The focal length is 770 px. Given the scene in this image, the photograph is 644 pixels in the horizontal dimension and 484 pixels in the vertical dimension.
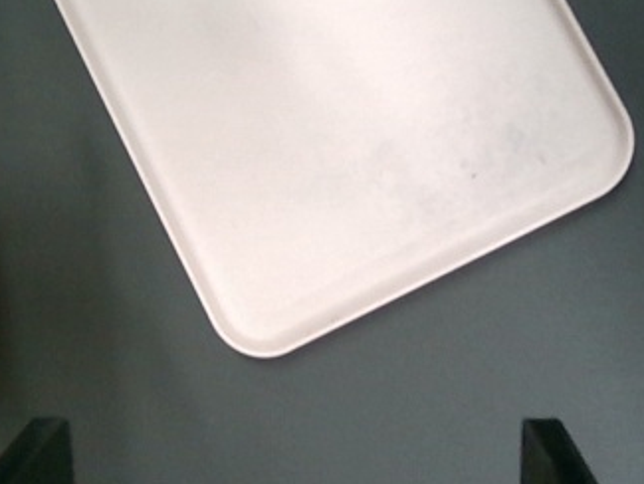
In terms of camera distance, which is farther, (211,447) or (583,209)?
(211,447)

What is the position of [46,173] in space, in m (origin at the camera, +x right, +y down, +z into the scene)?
(-0.176, -0.044, 0.489)

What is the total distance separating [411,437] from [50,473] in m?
0.35

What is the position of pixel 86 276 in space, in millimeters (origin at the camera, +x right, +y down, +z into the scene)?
(-149, 21, 490)

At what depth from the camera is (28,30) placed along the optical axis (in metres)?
0.48

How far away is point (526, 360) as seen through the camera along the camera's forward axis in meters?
0.44

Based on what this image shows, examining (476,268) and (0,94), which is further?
(0,94)

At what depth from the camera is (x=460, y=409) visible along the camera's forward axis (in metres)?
0.45

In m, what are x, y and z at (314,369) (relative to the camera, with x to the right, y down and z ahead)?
(-0.005, 0.076, 0.468)

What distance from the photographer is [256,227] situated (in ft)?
1.53

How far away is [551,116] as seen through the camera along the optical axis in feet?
1.40

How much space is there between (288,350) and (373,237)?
0.283 ft

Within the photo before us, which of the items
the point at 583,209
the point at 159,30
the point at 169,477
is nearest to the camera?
the point at 583,209

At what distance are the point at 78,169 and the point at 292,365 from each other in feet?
0.60

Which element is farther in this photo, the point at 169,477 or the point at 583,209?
the point at 169,477

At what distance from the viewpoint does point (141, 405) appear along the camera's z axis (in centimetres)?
49.2

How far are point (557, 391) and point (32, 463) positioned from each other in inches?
14.37

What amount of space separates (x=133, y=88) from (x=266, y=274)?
5.60 inches

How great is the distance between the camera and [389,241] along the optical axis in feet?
1.48

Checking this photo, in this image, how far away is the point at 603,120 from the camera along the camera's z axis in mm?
421

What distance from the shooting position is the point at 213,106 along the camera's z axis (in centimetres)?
46.2

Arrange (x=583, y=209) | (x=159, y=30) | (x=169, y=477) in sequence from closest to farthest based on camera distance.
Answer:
(x=583, y=209) → (x=159, y=30) → (x=169, y=477)

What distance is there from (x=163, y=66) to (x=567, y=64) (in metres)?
0.24
